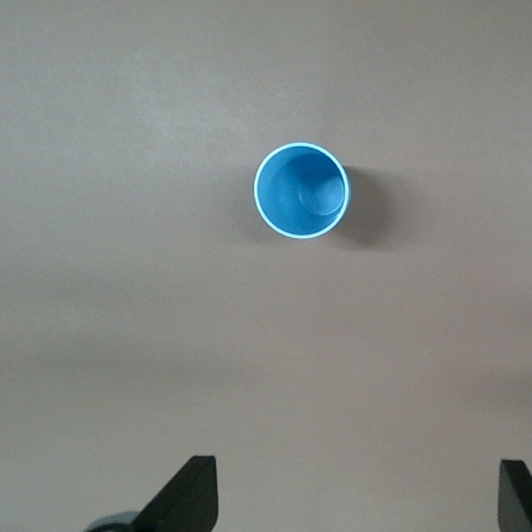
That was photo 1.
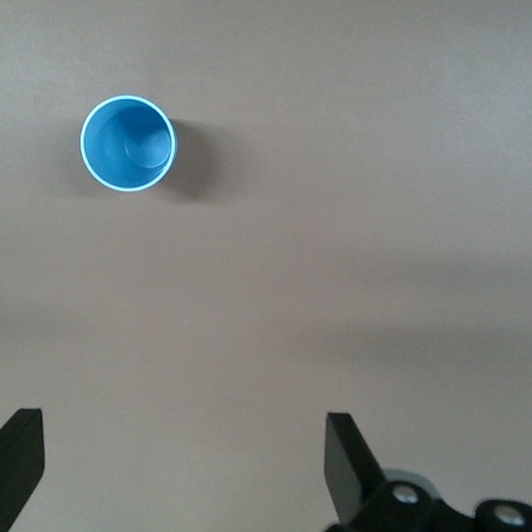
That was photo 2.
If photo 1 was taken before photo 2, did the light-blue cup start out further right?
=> yes
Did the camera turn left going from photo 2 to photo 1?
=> yes
